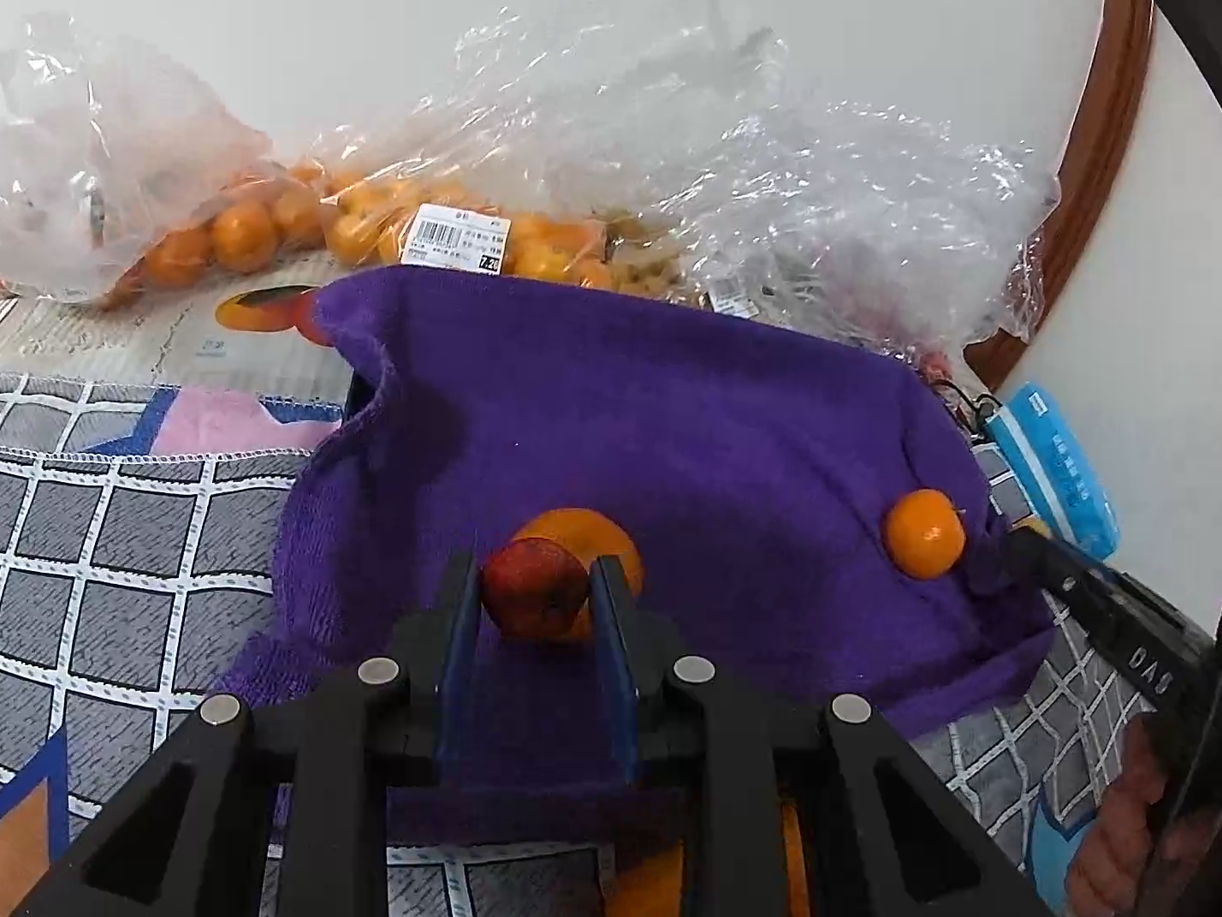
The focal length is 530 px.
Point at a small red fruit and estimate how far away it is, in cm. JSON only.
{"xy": [534, 586], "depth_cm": 11.4}
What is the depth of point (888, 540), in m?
0.20
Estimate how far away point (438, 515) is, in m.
0.18
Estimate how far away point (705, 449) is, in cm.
23.1
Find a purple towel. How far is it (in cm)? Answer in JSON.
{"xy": [753, 455], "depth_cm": 23.6}
